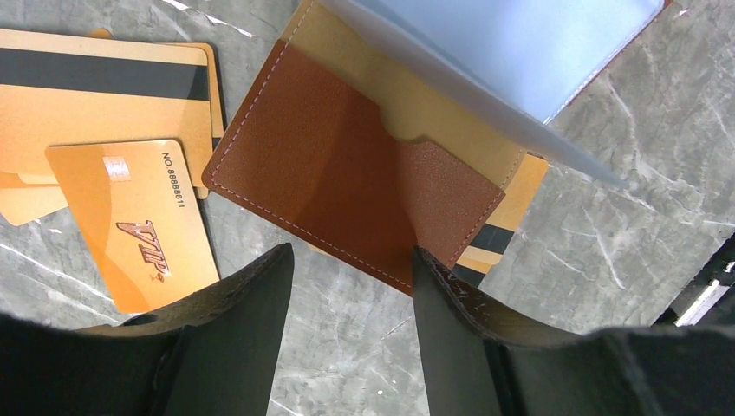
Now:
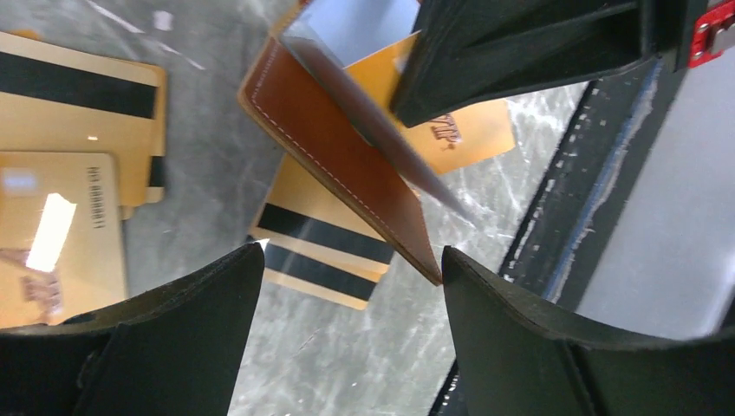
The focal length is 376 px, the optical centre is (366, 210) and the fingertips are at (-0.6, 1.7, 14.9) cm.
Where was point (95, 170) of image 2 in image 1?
[169, 155]
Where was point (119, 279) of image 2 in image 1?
[208, 252]
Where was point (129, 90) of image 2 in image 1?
[185, 74]
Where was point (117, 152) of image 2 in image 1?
[182, 138]
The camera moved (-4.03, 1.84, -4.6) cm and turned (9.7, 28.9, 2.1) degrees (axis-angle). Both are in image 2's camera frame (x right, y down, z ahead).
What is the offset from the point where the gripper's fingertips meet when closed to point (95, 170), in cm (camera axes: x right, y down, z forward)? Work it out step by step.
In image 1: (169, 155)
Lens distortion: small
With the camera's turn undone = (169, 155) rotated by (-9.7, -28.9, -2.1) degrees = (-199, 224)
Disparity in x = -199 - 95 = -294 px
Pixels from centre = -199 - 366 = -565 px
Depth = (focal length × move right - pixels from centre × move ahead) / disparity = (376 × (-4.03) - (-565) × (-4.6)) / (-294) = (-1515.28 - 2599) / (-294) = -4114.28 / (-294) = 14.0 cm
Right of the camera = (x - centre x) × depth / focal length = (95 - 366) × 14.0 / 376 = -10.1 cm
Down from the camera = (y - centre y) × depth / focal length = (170 - 210) × 14.0 / 376 = -1.5 cm
Offset = (right, down, depth) - fingertips = (-10.1, -1.5, 14.0) - (-0.6, 1.7, 14.9) = (-9.5, -3.2, -0.9) cm
Is that point where the fingertips would close? no
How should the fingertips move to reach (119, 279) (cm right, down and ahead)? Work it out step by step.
In image 1: (208, 252)
Lens distortion: small
With the camera's turn undone = (208, 252) rotated by (-9.7, -28.9, -2.1) degrees = (-125, 373)
Disparity in x = -125 - 119 = -244 px
Pixels from centre = -125 - 366 = -491 px
Depth = (focal length × move right - pixels from centre × move ahead) / disparity = (376 × (-4.03) - (-491) × (-4.6)) / (-244) = (-1515.28 - 2258.6) / (-244) = -3773.88 / (-244) = 15.5 cm
Right of the camera = (x - centre x) × depth / focal length = (119 - 366) × 15.5 / 376 = -10.2 cm
Down from the camera = (y - centre y) × depth / focal length = (279 - 210) × 15.5 / 376 = 2.8 cm
Offset = (right, down, depth) - fingertips = (-10.2, 2.8, 15.5) - (-0.6, 1.7, 14.9) = (-9.6, 1.1, 0.6) cm
Is that point where the fingertips would close? no
